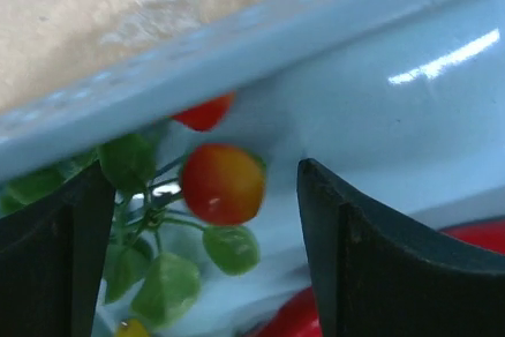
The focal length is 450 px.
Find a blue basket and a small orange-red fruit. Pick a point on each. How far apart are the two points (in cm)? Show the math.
Blue basket: at (294, 35), depth ≈ 5.1 cm
Small orange-red fruit: at (223, 182), depth ≈ 13.6 cm
Difference in the image plane ≈ 2.9 cm
Depth difference = 13.6 - 5.1 = 8.5 cm
Straight-line distance = √(difference in the image plane² + depth difference²) = √(2.9² + 8.5²) = 9.0 cm
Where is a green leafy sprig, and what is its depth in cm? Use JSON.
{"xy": [161, 271], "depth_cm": 15.9}
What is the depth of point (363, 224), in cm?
9.1
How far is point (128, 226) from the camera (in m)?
0.160
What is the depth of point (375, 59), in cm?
13.4
